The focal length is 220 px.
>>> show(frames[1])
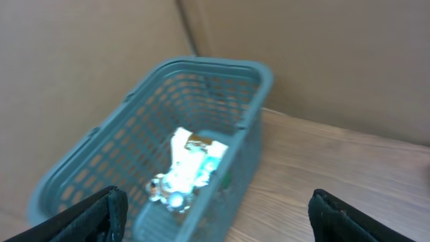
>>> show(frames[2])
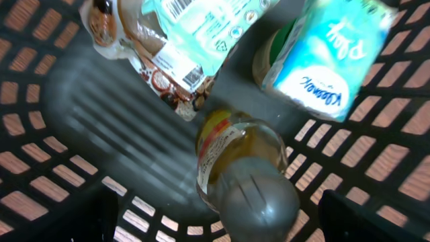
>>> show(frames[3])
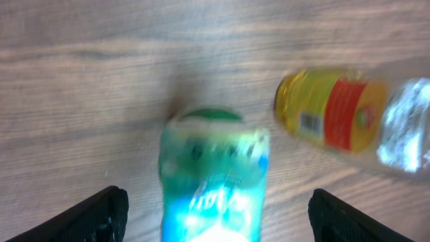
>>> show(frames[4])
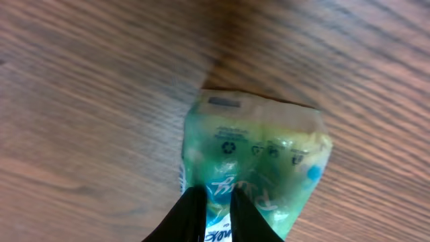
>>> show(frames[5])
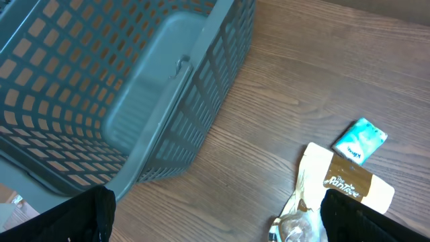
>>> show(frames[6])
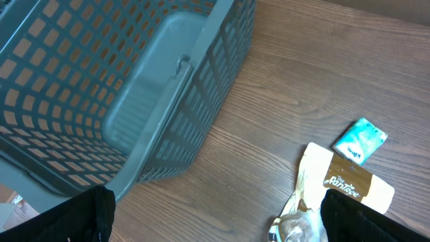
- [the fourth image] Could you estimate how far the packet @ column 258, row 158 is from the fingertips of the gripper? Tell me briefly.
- My estimate: 2.7 centimetres.
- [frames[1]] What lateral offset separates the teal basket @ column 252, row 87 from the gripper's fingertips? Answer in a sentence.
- My estimate is 7.9 centimetres right.
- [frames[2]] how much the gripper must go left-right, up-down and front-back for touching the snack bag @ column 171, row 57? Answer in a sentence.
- The move is 3.8 centimetres left, 3.9 centimetres up and 12.2 centimetres forward.
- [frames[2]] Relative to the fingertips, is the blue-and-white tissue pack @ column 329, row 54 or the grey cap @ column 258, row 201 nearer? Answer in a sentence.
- The grey cap is nearer.
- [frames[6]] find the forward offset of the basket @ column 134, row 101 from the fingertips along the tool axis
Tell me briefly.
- 39.5 centimetres forward.
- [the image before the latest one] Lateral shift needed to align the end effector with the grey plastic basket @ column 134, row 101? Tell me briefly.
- Maybe 18.5 centimetres left.
